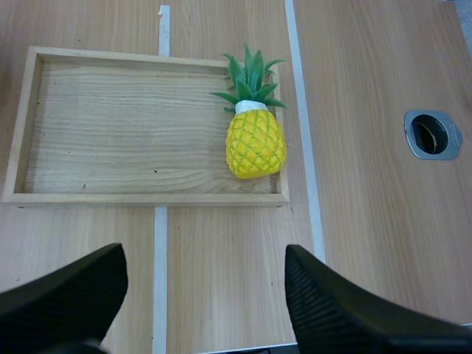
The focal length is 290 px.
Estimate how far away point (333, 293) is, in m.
0.073
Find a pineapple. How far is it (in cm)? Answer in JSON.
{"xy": [256, 147], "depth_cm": 25.3}
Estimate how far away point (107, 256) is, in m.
0.101
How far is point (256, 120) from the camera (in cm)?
26.1
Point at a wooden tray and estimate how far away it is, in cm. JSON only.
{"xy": [115, 128], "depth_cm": 29.4}
